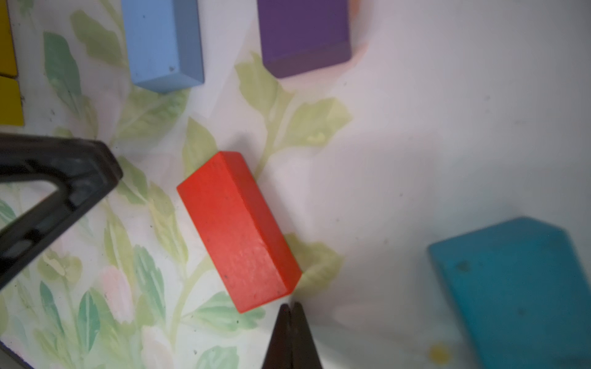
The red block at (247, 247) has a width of 3.2 cm.
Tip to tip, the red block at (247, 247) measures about 5.8 cm.
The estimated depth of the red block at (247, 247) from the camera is 8.4 cm.
